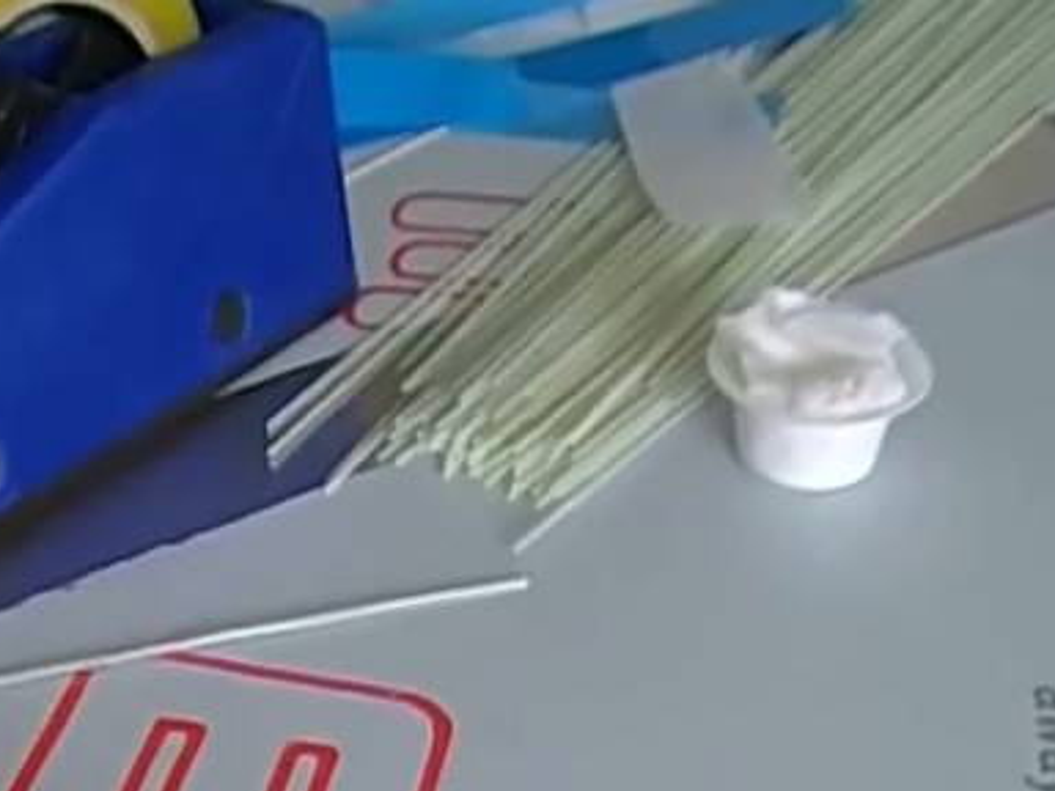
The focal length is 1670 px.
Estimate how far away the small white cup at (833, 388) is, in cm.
43.0
